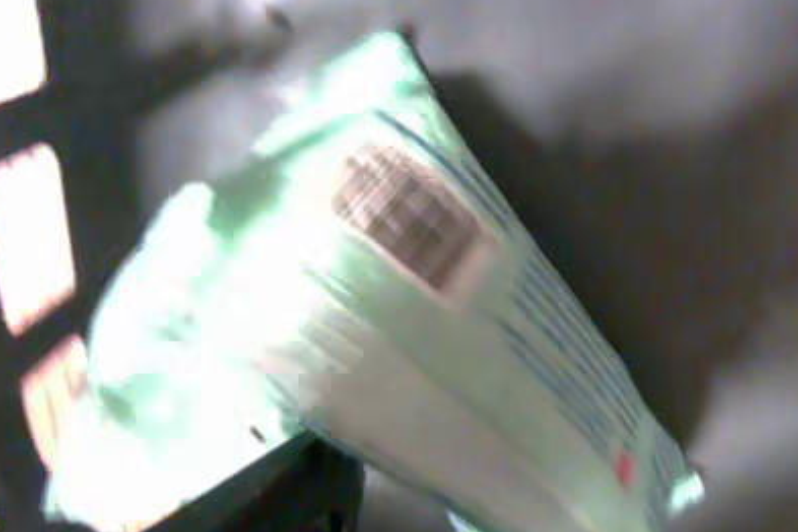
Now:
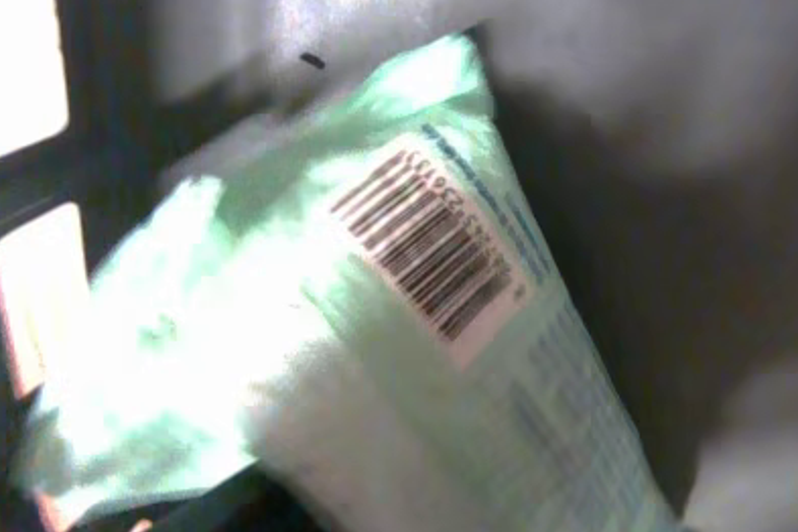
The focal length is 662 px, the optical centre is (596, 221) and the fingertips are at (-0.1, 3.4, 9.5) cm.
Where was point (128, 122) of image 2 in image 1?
[106, 77]
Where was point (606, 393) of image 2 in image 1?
[586, 327]
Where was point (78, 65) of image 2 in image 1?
[54, 25]
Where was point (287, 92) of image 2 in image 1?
[256, 48]
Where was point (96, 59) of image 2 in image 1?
[71, 20]
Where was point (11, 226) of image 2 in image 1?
out of view
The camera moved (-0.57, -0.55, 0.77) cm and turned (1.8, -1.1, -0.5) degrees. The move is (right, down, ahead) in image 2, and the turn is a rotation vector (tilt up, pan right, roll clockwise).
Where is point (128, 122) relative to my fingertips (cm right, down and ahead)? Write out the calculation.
In image 1: (106, 77)
Lens distortion: small
Corrected for the turn = (106, 77) rotated by (-1.8, 1.1, 0.5) degrees = (130, 96)
Shift in y = 96 - 122 = -26 px
Pixels from centre = 96 - 221 = -125 px
Depth = (focal length * move down - pixels from centre * move ahead) / shift = (662 * (-0.55) - (-125) * 0.77) / (-26) = (-364.1 - (-96.25)) / (-26) = -267.85 / (-26) = 10.3 cm
Right of the camera = (x - centre x) * depth / focal length = (128 - 596) * 10.3 / 662 = -7.3 cm
Down from the camera = (y - centre y) * depth / focal length = (122 - 221) * 10.3 / 662 = -1.5 cm
Offset = (right, down, depth) - fingertips = (-7.3, -1.5, 10.3) - (-0.1, 3.4, 9.5) = (-7.2, -4.9, 0.8) cm
Would the fingertips close on that exact spot? no
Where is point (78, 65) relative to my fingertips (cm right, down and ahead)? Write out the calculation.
In image 1: (54, 25)
Lens distortion: small, but the point shifts too little to triangulate reliably
Depth ≈ 8.8 cm
Right of the camera = (x - centre x) * depth / focal length = (78 - 596) * 8.8 / 662 = -6.9 cm
Down from the camera = (y - centre y) * depth / focal length = (65 - 221) * 8.8 / 662 = -2.1 cm
Offset = (right, down, depth) - fingertips = (-6.9, -2.1, 8.8) - (-0.1, 3.4, 9.5) = (-6.8, -5.5, -0.7) cm
Would the fingertips close on that exact spot? no
